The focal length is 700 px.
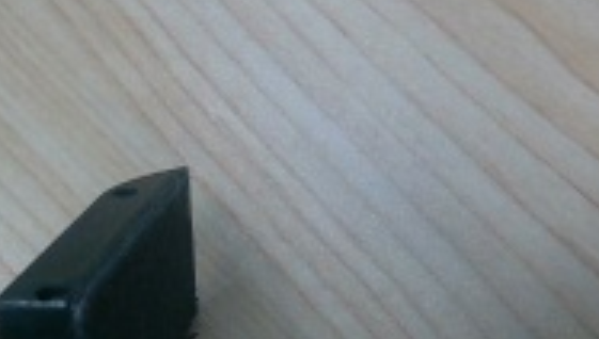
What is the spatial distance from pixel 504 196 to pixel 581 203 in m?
0.013

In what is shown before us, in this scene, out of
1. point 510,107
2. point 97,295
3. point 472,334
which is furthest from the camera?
point 510,107

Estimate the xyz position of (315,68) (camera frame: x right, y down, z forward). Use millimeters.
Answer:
(3, -19, 130)

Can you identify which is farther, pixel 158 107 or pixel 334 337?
pixel 158 107

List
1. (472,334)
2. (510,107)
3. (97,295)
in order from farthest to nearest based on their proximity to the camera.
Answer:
(510,107) > (472,334) > (97,295)

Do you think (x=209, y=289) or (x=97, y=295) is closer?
(x=97, y=295)

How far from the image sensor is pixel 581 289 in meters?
0.106

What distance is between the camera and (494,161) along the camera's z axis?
118 millimetres

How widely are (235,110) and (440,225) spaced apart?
0.042 meters

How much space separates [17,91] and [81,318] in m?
0.078

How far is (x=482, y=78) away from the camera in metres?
0.127

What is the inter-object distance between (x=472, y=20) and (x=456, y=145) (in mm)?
30

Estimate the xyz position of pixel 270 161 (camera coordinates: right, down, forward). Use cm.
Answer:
(-0.5, -0.1, 12.0)

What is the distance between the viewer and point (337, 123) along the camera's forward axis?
12.4 cm

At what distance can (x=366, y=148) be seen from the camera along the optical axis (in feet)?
0.396

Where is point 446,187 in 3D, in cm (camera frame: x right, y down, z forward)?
(2.5, 0.3, 11.6)

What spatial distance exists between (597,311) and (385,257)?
0.034m

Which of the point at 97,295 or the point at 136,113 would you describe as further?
the point at 136,113

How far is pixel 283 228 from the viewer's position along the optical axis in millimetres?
113

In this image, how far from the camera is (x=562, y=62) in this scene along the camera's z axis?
12.9 centimetres

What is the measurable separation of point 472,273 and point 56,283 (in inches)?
2.56

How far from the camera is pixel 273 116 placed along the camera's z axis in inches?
4.92

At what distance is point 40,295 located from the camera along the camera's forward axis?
0.066m
